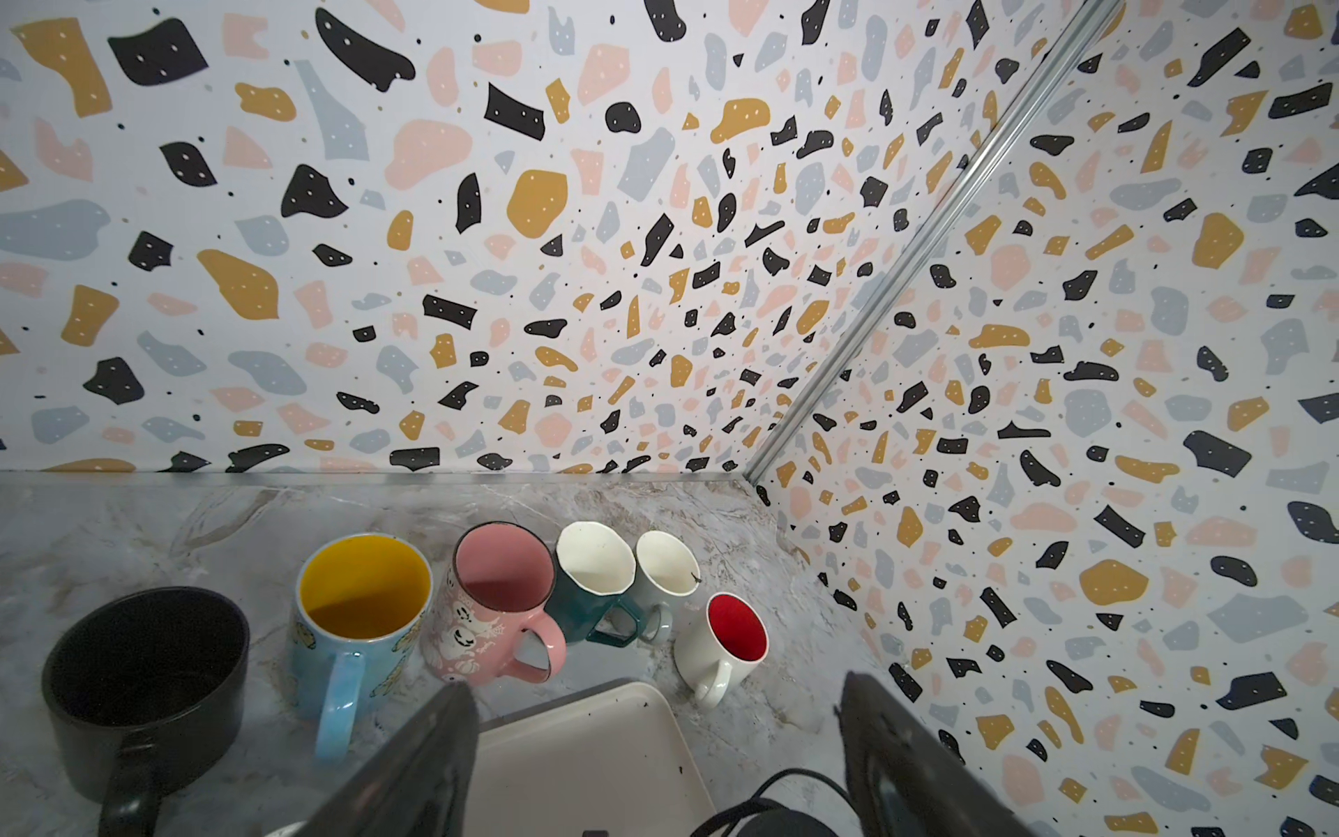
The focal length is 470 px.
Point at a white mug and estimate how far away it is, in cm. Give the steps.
Location: (718, 652)
Opposite edges: (684, 679), (755, 611)
Size in the image = sqrt((755 - 684)**2 + (679 - 611)**2) = 98 px
True size ~ 11.1 cm
Distance = focal length * true size / size in the image = 470 * 11.1 / 98 = 53.2 cm
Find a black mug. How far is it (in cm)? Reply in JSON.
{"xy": [146, 667], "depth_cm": 31.1}
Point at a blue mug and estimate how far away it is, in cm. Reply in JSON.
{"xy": [365, 582], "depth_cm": 37.6}
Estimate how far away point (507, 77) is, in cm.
38.4
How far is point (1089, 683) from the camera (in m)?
0.633
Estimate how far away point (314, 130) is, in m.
0.346
